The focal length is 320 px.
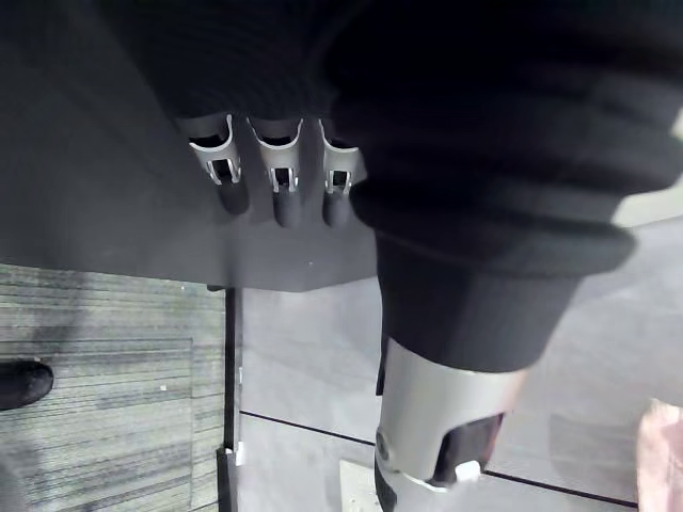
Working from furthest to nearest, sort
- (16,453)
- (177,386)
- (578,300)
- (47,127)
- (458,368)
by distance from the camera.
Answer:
1. (177,386)
2. (16,453)
3. (578,300)
4. (47,127)
5. (458,368)

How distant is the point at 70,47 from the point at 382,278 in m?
0.12

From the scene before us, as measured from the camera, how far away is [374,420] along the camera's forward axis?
1.557 feet

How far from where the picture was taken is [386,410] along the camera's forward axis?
8.6 centimetres

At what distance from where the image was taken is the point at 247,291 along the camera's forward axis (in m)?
0.76

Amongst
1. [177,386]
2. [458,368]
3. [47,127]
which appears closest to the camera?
[458,368]

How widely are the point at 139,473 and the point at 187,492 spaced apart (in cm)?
11.3

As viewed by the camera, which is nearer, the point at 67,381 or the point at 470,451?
the point at 470,451

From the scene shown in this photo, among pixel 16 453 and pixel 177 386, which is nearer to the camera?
pixel 16 453

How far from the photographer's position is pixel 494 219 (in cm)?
5.1

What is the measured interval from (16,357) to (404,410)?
2.109ft

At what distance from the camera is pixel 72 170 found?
166 millimetres

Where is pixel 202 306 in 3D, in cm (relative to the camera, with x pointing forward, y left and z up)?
(70.0, 31.8, -8.8)

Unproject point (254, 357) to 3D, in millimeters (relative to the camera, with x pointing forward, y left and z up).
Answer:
(718, 210, -203)

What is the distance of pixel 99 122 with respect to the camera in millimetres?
133

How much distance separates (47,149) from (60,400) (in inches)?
21.09

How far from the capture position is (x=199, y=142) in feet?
0.36

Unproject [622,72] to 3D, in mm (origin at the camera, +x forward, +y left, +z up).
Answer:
(36, -31, 22)

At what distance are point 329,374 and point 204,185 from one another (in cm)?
43.3

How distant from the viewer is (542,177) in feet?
0.15

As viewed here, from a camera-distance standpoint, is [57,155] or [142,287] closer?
[57,155]

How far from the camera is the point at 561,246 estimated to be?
0.05 meters

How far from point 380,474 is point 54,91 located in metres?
0.17
